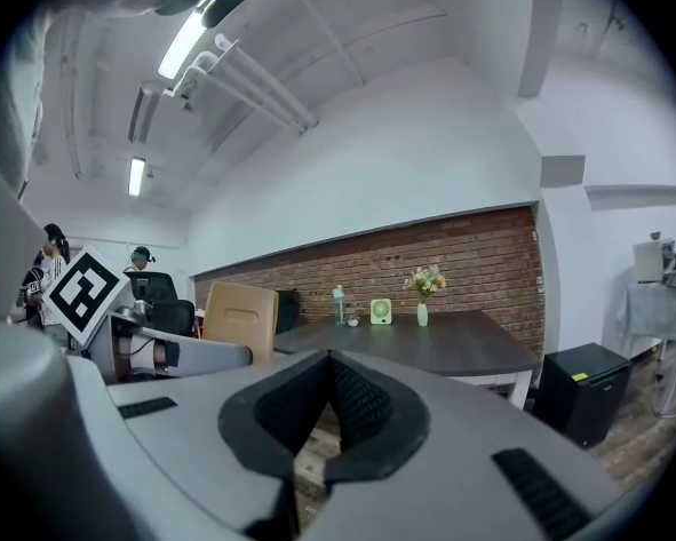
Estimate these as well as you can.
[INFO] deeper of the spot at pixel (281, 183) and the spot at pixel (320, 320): the spot at pixel (281, 183)
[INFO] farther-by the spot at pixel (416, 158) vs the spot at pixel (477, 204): 19 cm
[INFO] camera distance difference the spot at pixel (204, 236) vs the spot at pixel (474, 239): 179 cm
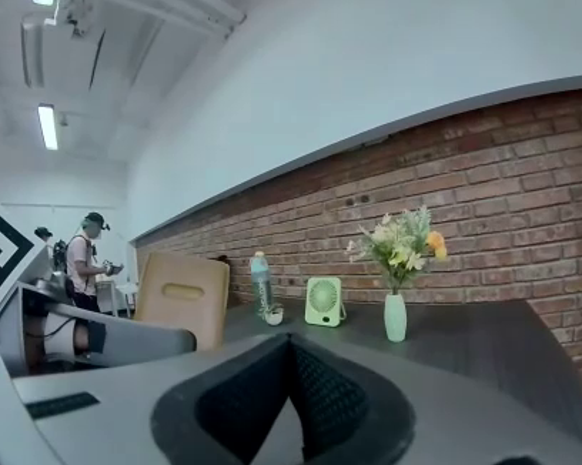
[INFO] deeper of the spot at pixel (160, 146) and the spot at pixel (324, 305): the spot at pixel (160, 146)
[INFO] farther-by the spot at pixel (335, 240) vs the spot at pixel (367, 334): 40 cm
